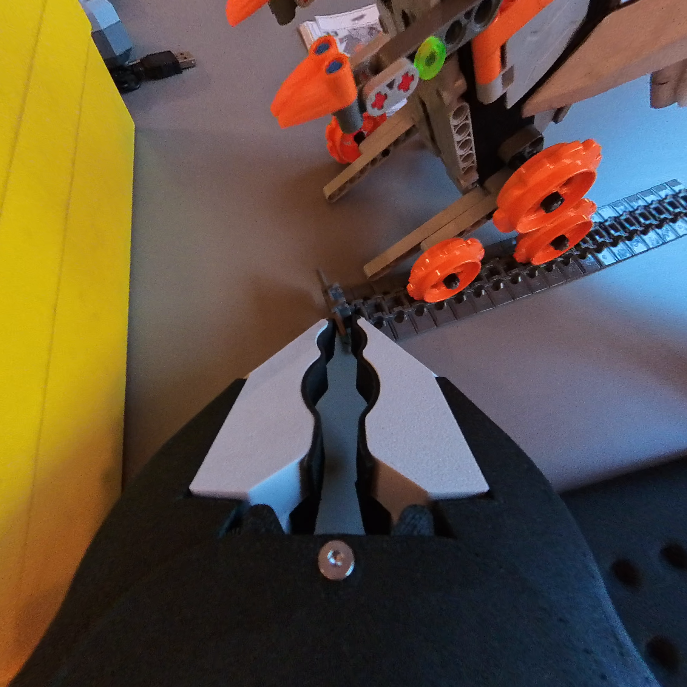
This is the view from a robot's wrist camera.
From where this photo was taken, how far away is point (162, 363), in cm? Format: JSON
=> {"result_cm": 15.8}
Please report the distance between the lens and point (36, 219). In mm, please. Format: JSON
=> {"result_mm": 109}
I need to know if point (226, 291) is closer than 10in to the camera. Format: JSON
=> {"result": true}
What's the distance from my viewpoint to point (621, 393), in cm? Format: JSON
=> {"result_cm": 15.7}
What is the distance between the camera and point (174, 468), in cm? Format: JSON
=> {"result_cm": 6.9}
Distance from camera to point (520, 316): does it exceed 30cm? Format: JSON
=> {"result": false}
